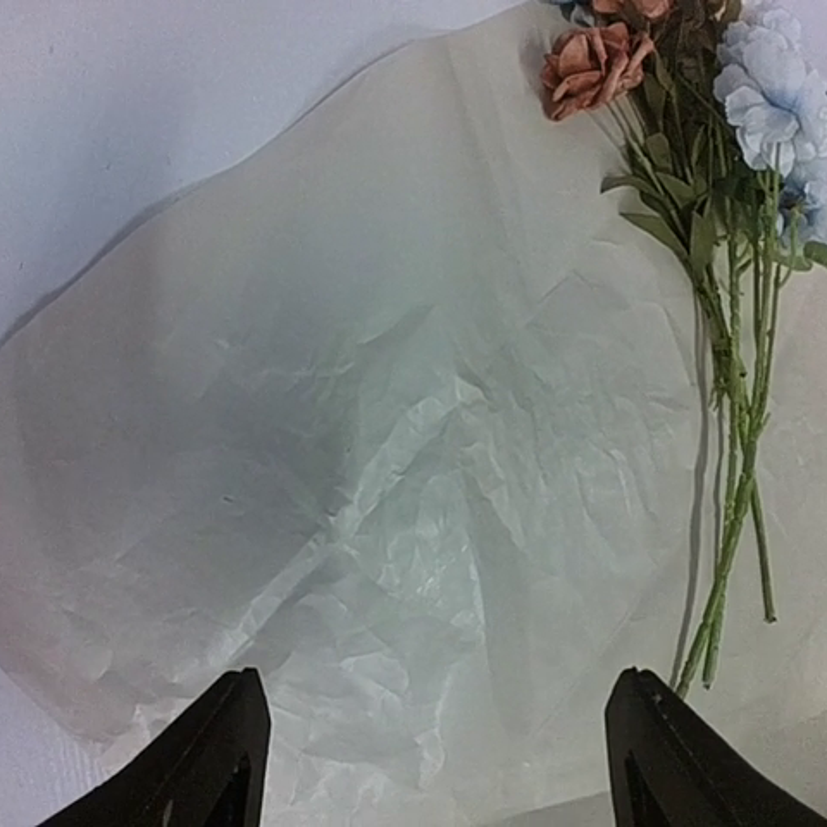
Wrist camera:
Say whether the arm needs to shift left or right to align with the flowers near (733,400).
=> right
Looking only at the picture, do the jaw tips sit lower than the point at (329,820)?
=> no
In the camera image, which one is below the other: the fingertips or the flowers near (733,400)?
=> the fingertips
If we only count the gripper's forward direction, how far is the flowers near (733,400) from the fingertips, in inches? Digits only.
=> 7.9
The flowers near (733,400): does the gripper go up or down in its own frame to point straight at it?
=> down
